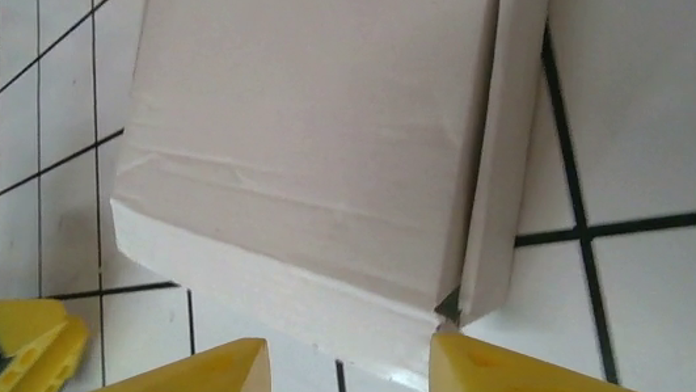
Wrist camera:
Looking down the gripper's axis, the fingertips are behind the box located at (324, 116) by 97 mm.
